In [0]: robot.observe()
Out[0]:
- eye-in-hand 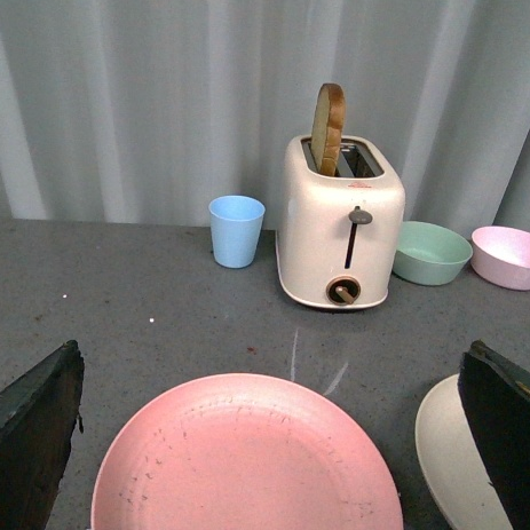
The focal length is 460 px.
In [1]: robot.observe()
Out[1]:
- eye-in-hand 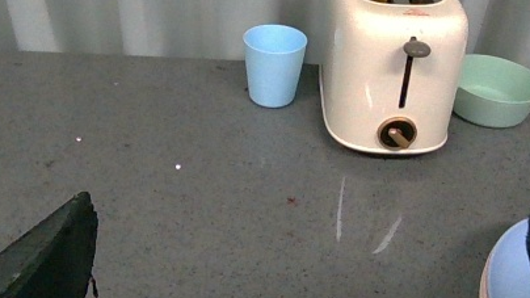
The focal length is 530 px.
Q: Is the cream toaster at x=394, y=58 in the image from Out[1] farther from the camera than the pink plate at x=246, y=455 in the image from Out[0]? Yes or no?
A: Yes
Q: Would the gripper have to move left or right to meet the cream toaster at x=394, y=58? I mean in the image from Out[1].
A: right
